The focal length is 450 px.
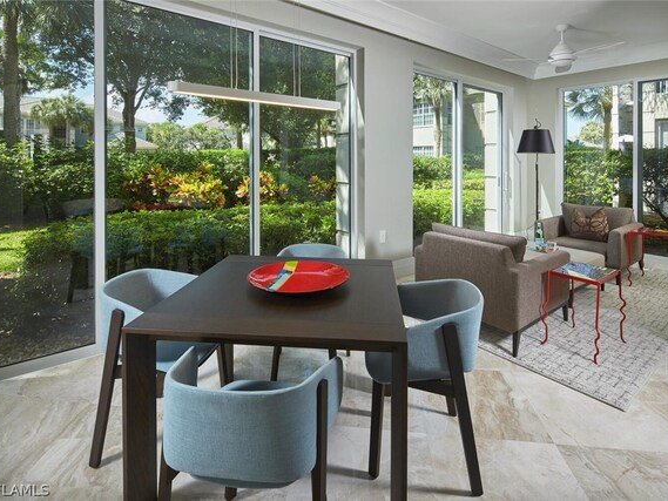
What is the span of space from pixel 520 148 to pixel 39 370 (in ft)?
17.7

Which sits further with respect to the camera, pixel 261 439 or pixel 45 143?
pixel 45 143

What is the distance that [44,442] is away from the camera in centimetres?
210

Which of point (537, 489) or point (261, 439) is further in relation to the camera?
point (537, 489)

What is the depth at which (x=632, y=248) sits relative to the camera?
5071 millimetres

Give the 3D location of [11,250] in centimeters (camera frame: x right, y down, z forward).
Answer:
(-200, 0, 282)

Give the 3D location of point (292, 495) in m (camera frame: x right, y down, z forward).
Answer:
(-0.16, 0.95, 1.74)

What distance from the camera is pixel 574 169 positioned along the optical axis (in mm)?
6557

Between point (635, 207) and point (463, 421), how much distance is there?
5.68 meters

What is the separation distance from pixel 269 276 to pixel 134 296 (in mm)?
686

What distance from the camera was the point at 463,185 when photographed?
607cm

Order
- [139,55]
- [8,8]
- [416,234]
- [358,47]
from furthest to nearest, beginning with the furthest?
[416,234], [358,47], [139,55], [8,8]

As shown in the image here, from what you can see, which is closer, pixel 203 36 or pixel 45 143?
pixel 45 143

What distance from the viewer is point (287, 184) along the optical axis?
13.6 ft

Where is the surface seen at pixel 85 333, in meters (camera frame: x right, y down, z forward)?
(-1.73, 0.58, 3.17)

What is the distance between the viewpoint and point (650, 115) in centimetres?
576

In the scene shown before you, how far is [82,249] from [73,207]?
290 millimetres

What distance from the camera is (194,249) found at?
11.9 ft

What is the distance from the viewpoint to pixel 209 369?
2891 mm

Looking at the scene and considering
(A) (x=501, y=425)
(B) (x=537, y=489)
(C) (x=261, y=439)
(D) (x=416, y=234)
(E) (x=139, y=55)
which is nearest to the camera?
(C) (x=261, y=439)

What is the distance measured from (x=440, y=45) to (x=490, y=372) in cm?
382

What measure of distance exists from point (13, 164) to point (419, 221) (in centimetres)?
400

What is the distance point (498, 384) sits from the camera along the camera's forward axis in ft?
8.70
